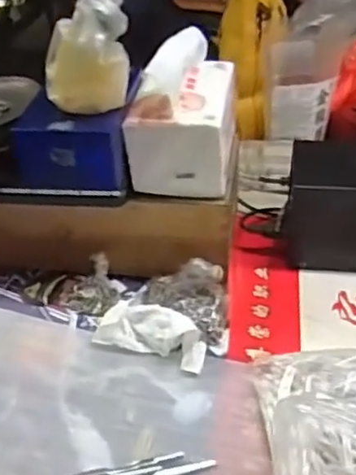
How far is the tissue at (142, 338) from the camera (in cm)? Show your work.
Opposite edges: (102, 317), (206, 350)
True span ≈ 9.9 cm
Span in pixels = sqrt((206 - 102)^2 + (350 - 317)^2) = 109 px
Focal length ≈ 600 px
Depth = focal length * true span / span in pixels = 600 * 9.9 / 109 = 54.5 cm
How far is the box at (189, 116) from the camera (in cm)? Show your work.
Opposite edges: (189, 27), (188, 197)
True span ≈ 16.4 cm
Span in pixels = sqrt((189 - 188)^2 + (197 - 27)^2) = 170 px
Depth = focal length * true span / span in pixels = 600 * 16.4 / 170 = 57.9 cm
